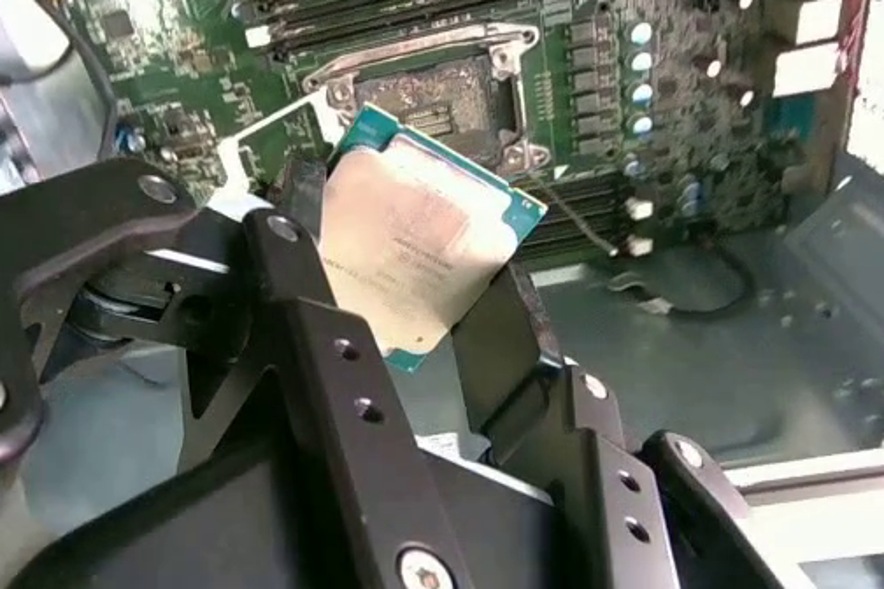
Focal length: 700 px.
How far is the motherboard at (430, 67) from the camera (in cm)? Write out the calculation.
Real span ≈ 29.8 cm
Edge pixels: (107, 67), (835, 67)
Span in pixels = 835 - 107 = 728 px
Depth = focal length · real span / span in pixels = 700 · 29.8 / 728 = 28.7 cm
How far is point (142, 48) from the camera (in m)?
0.300
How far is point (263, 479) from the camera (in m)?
0.071
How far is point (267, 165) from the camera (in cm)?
33.0
